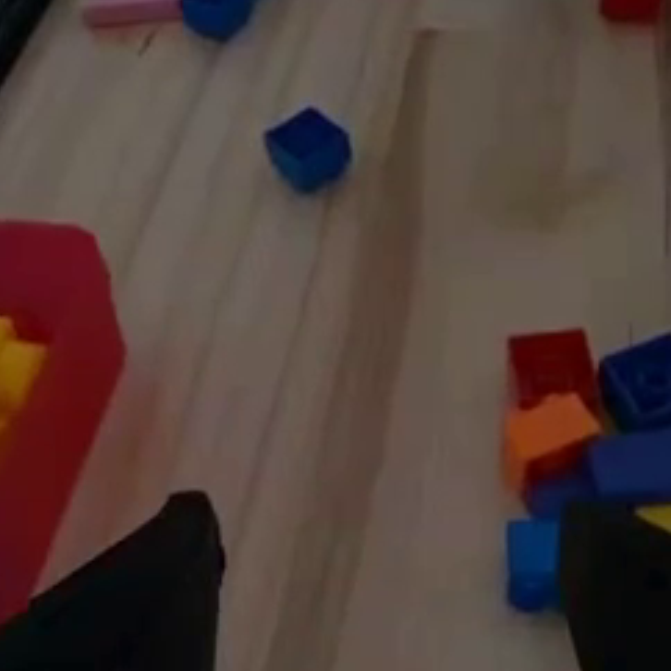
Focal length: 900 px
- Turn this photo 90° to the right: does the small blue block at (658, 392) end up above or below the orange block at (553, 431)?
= below
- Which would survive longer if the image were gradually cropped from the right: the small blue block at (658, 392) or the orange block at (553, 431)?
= the orange block
